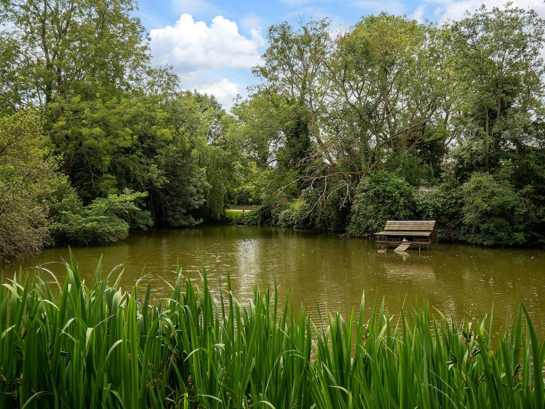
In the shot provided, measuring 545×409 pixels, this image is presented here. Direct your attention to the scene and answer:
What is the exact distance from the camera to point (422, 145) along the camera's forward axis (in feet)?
69.9

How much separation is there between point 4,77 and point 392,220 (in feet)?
60.4

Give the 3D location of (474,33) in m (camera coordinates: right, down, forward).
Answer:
(7.61, -6.44, 15.10)

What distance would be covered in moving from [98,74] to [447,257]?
1774 cm

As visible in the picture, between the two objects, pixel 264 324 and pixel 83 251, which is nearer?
pixel 264 324

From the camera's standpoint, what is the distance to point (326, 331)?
2.13 m

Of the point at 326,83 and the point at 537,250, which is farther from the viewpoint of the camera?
the point at 326,83

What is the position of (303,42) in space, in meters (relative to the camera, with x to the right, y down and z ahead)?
(1.44, -7.54, 18.73)

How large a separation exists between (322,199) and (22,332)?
771 inches

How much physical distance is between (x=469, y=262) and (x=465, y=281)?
9.50 ft

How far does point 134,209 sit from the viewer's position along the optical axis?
797 inches

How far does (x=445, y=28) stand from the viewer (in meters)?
19.6

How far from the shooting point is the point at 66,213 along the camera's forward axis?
48.8 feet

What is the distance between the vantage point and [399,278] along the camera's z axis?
9.81 metres

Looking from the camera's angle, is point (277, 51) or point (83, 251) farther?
point (277, 51)

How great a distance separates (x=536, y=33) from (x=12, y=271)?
1866 cm

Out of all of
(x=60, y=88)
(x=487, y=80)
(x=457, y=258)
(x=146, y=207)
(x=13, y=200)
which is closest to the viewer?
(x=13, y=200)

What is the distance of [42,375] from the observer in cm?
186

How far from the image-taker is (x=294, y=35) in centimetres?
1873

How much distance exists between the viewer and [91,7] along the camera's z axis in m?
20.3

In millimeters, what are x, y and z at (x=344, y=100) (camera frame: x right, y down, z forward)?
(3550, -5081, 19688)

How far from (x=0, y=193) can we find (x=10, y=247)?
147 centimetres

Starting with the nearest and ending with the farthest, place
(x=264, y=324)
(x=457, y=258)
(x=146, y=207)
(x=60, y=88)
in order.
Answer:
(x=264, y=324), (x=457, y=258), (x=60, y=88), (x=146, y=207)
